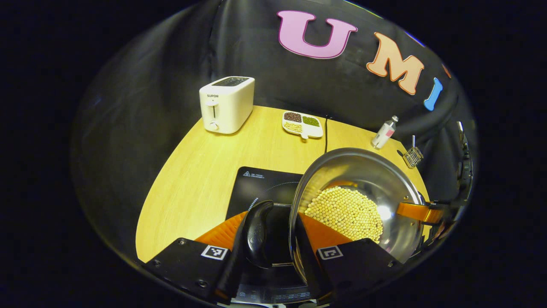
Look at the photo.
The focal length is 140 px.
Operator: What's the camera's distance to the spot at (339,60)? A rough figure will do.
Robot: It's 0.36 meters away.
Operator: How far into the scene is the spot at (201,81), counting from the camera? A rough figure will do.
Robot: 0.44 meters.
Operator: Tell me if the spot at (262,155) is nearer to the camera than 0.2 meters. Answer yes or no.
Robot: no
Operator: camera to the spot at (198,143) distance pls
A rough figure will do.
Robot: Close to 0.36 meters.
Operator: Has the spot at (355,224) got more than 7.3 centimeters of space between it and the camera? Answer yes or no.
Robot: yes
